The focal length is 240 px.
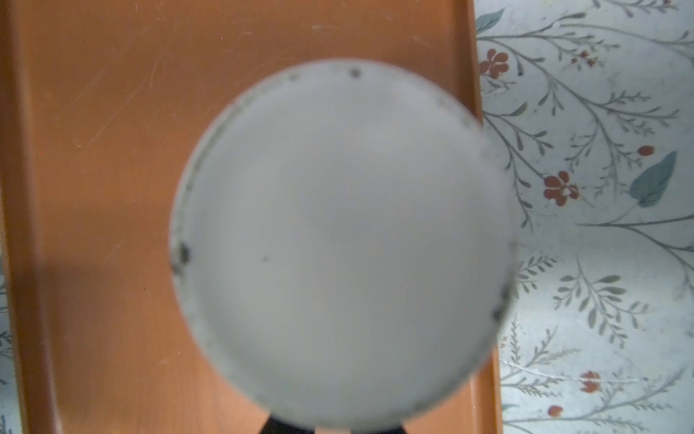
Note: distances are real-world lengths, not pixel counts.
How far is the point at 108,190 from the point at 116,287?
0.055 m

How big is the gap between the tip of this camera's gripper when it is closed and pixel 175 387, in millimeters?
119

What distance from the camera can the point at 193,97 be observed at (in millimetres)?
142

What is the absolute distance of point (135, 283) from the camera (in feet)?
0.479

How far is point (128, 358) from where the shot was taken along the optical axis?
0.484ft

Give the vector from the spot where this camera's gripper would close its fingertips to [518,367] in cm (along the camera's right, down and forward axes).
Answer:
(10.8, 3.4, 4.6)

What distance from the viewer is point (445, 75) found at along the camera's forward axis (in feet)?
0.444

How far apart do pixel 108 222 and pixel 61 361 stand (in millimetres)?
87

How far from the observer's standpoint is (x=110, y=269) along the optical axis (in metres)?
0.147

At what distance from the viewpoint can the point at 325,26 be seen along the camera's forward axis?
0.138 meters

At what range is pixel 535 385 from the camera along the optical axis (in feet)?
0.460

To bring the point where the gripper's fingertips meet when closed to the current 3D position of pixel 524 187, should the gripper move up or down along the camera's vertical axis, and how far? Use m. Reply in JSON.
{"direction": "up", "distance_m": 0.063}

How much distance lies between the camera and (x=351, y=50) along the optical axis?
13.7 cm

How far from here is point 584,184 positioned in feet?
0.449

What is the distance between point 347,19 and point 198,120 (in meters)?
0.101

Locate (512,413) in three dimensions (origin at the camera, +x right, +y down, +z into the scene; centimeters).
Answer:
(10.4, 11.0, 14.1)

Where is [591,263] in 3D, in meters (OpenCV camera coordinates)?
(0.146, 0.028, 0.137)

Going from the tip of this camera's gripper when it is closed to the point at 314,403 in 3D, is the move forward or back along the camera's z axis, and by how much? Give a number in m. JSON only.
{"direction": "back", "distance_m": 0.029}

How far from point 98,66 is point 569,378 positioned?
0.324 meters

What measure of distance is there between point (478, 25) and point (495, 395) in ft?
0.624

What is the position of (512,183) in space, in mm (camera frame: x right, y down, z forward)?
(102, -15, 139)
